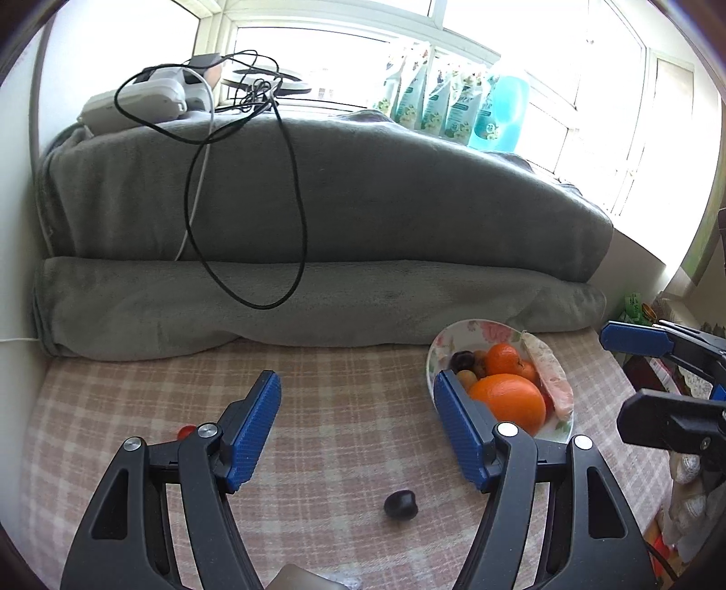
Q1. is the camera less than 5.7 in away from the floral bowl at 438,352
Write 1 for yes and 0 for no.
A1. 0

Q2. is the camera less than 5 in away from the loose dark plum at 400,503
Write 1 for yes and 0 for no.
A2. 0

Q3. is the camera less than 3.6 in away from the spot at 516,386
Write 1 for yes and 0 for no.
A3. 0

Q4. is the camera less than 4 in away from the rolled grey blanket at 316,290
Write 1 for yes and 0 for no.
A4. 0

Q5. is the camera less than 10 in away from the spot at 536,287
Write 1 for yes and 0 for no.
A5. 0

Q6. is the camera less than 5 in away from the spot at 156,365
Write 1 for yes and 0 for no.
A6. 0

